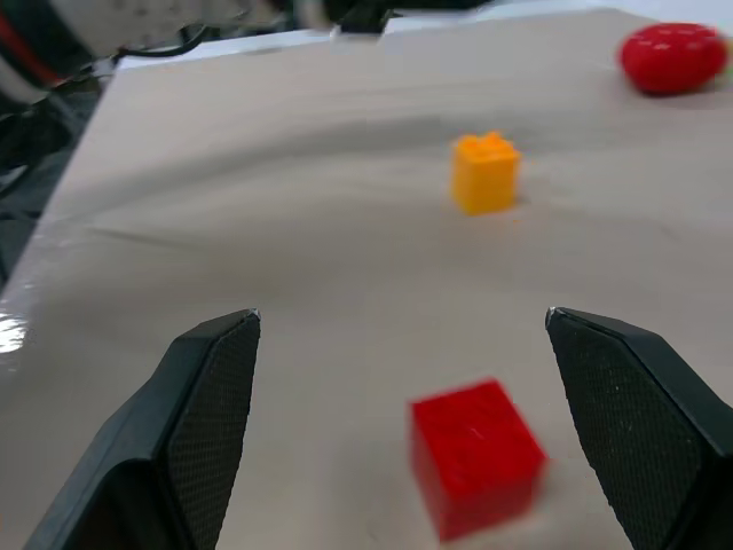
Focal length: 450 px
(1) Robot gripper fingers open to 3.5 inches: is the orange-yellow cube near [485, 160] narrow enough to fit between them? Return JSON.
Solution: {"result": true}
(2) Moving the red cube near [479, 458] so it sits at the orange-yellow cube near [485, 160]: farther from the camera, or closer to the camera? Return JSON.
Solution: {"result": "farther"}
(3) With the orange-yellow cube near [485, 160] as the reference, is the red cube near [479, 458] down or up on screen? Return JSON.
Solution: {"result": "down"}
